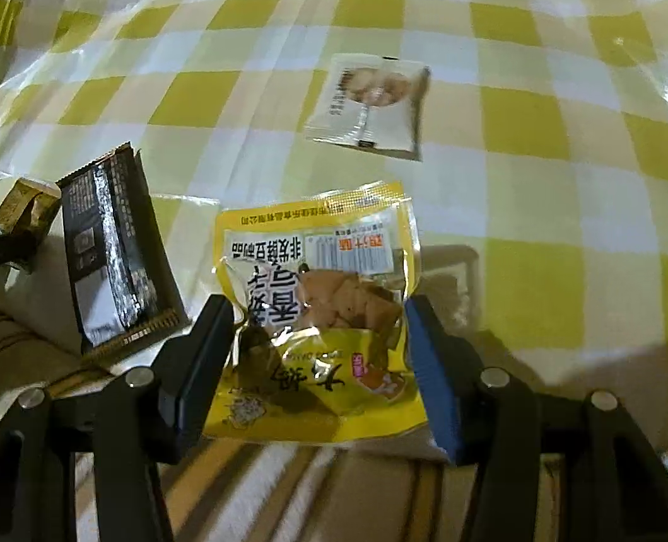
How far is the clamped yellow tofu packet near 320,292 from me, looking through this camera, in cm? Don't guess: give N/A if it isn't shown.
12.6 cm
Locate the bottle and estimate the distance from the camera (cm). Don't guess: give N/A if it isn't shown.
N/A
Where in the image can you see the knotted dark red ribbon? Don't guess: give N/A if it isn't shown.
N/A
